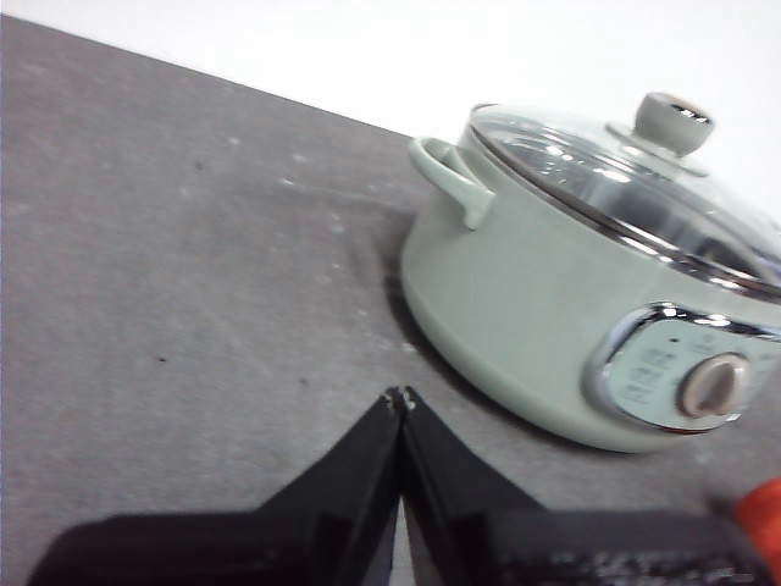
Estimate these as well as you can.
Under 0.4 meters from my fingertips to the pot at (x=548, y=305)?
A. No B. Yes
B. Yes
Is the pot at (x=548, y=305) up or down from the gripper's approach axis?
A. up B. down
B. down
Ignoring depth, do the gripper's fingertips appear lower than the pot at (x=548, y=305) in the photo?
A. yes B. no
A. yes
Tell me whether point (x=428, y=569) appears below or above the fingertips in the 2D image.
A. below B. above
A. below
